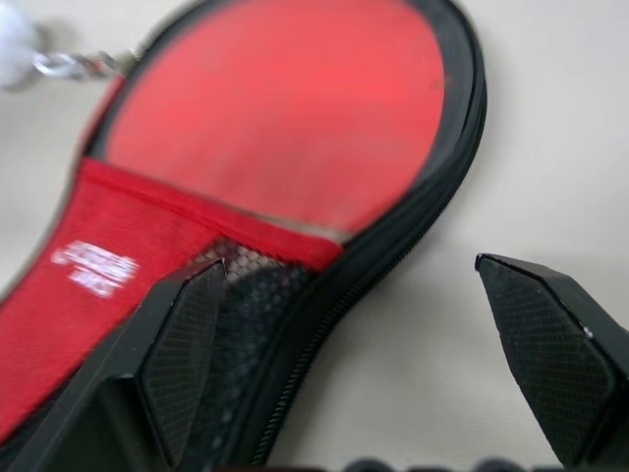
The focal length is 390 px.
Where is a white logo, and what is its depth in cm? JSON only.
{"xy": [101, 270], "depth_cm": 15.2}
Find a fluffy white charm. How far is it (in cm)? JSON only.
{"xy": [18, 33], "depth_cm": 24.6}
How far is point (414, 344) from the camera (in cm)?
13.2
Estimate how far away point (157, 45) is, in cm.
22.6
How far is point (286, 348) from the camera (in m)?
0.116
